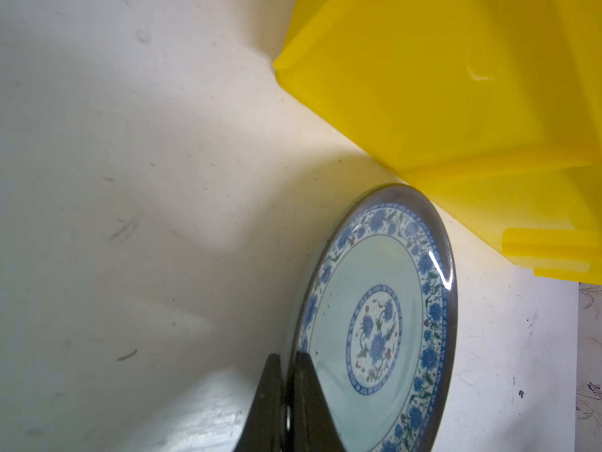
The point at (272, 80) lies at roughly 10.5 centimeters from the camera.
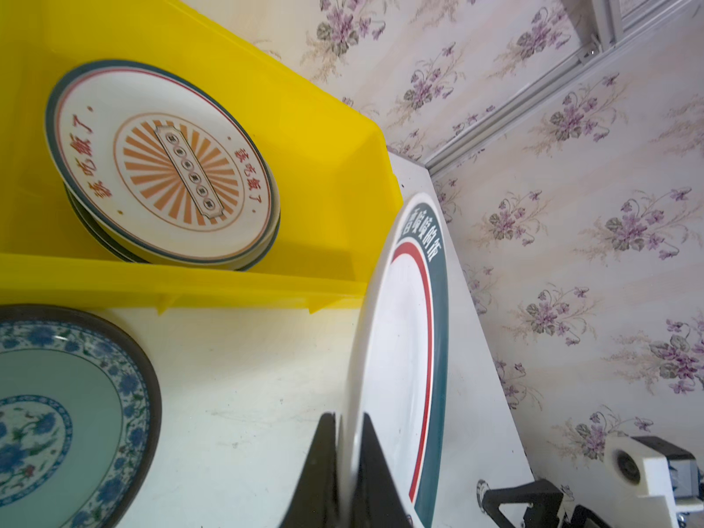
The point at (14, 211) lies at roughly 20.6 centimeters from the camera.
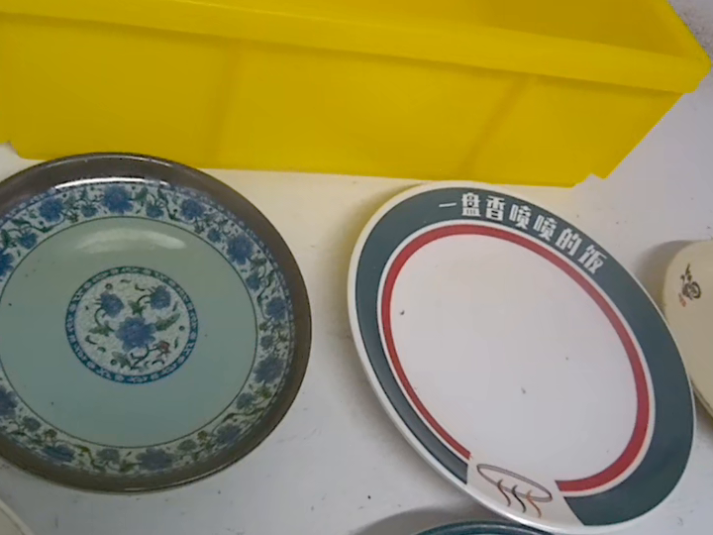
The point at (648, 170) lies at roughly 48.2 centimeters from the camera.
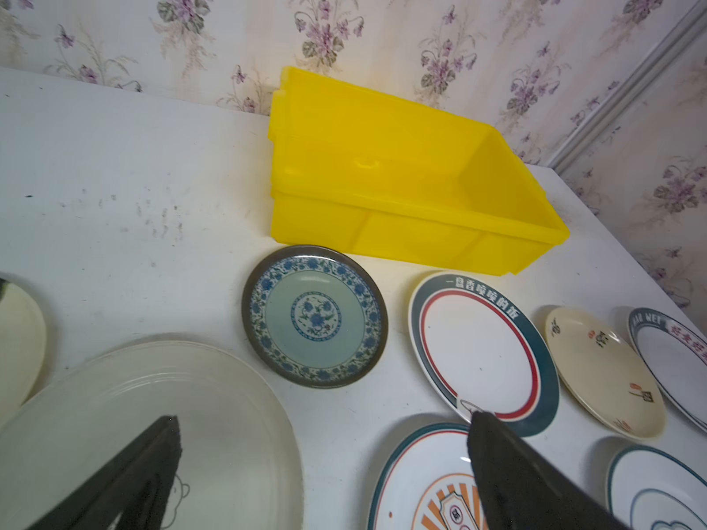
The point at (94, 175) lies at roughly 31.4 centimeters from the camera.
